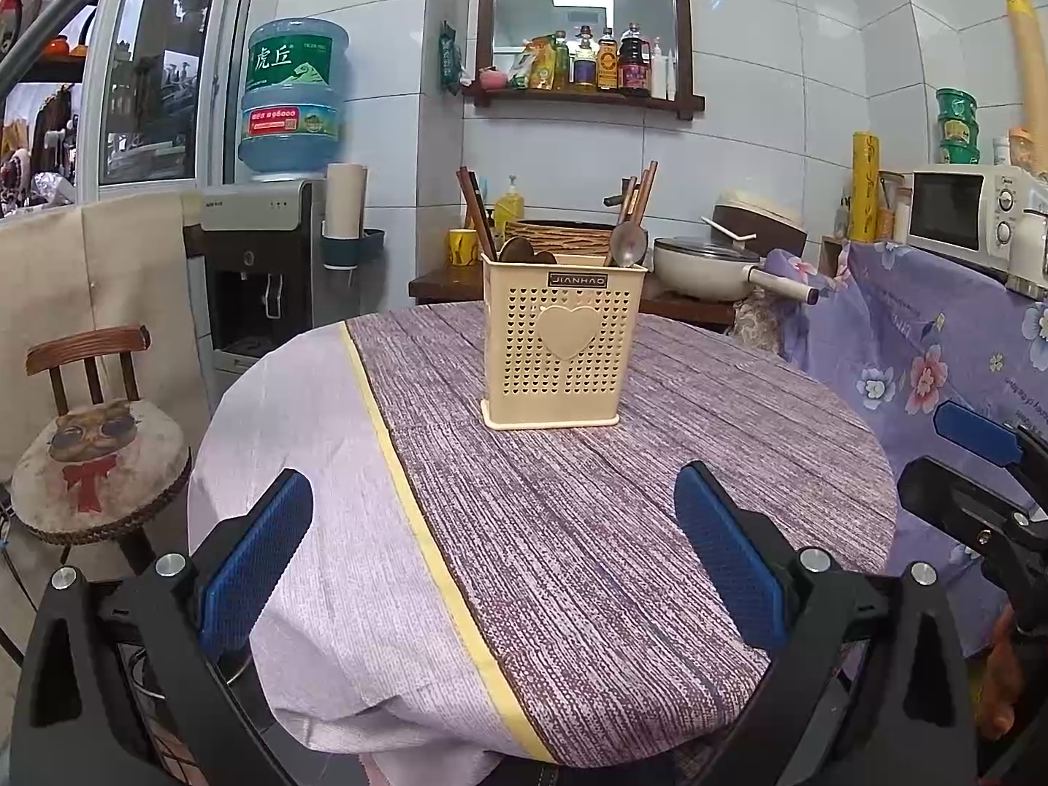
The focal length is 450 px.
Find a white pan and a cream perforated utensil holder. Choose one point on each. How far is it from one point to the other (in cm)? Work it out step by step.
White pan: pixel (691, 266), depth ≈ 94.4 cm
Cream perforated utensil holder: pixel (561, 322), depth ≈ 37.9 cm
Offset across the image ≈ 42.5 cm
Depth offset = 94.4 - 37.9 = 56.5 cm
Total distance = √(offset across the image² + depth offset²) = √(42.5² + 56.5²) = 70.7 cm
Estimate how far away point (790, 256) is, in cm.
92.0
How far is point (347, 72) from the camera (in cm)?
99.3
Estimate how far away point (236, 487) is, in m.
0.288
